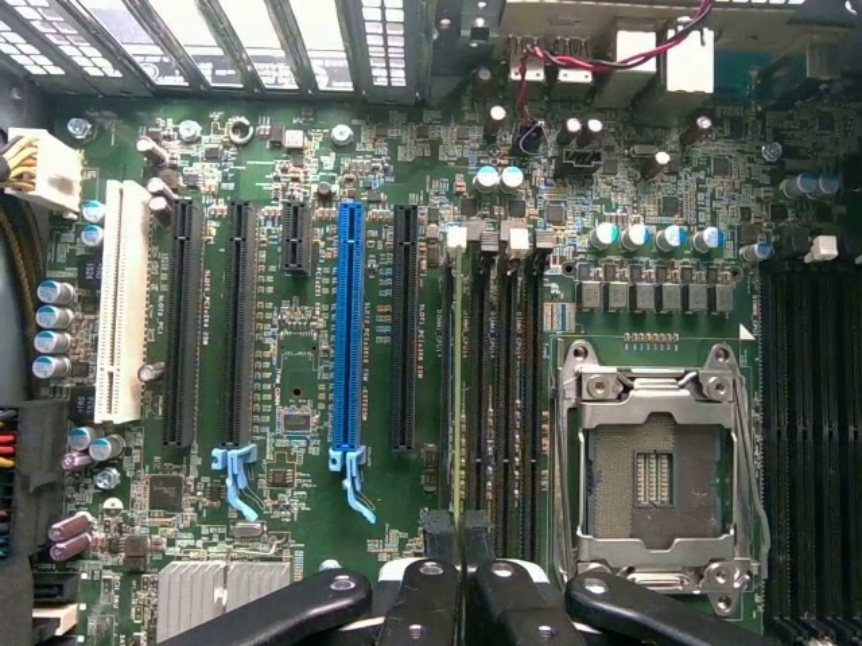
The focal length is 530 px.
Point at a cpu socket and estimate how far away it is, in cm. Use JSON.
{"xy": [656, 473], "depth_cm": 20.3}
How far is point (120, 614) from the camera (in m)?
0.19
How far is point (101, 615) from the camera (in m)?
0.19
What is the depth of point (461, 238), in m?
0.19
